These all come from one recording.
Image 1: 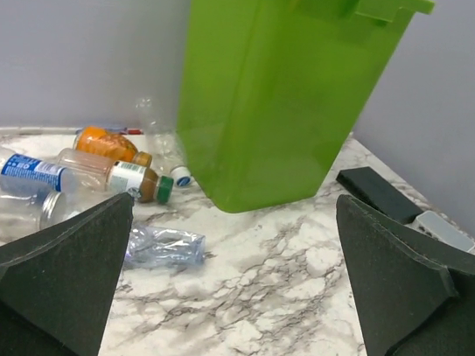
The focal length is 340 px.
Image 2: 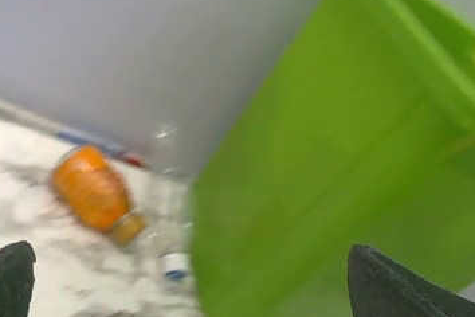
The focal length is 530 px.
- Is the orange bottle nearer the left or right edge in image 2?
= left
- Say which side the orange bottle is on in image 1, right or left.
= left
